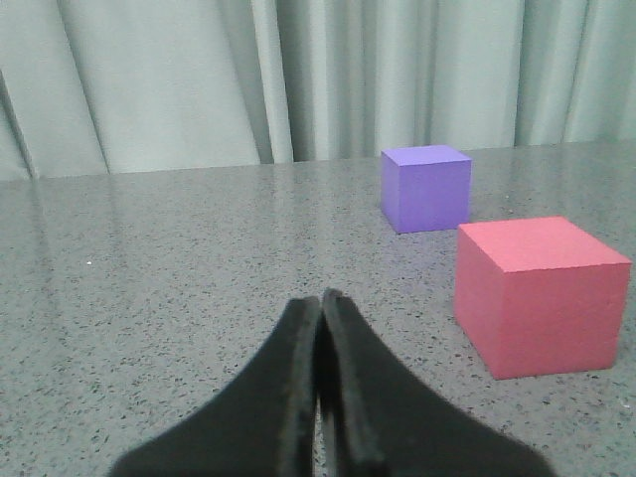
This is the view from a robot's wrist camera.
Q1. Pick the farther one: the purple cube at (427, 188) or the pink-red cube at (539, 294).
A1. purple cube

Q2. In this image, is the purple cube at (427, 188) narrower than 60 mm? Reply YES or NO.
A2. NO.

